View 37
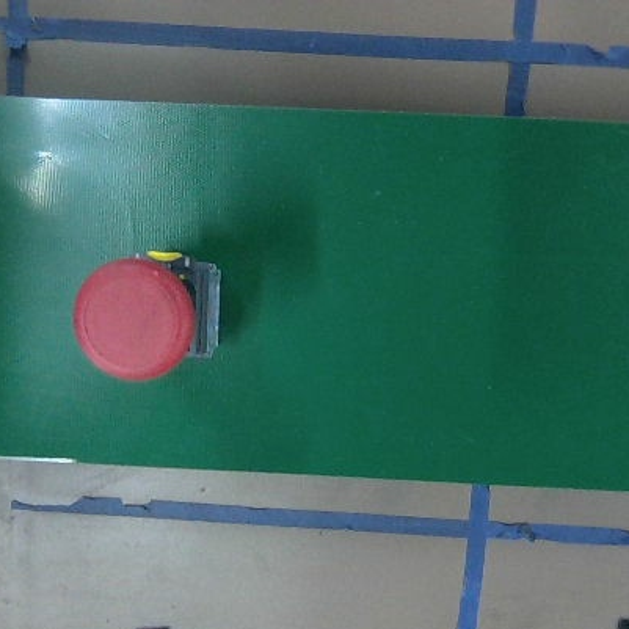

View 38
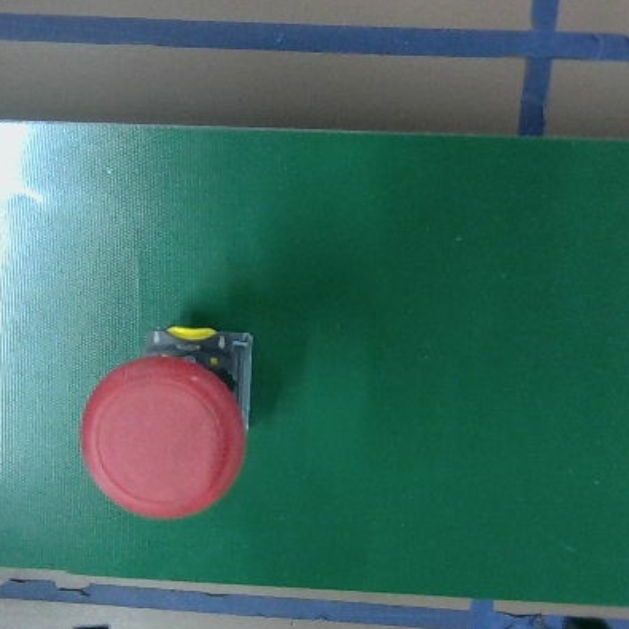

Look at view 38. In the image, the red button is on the left.
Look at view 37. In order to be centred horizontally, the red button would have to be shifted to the right.
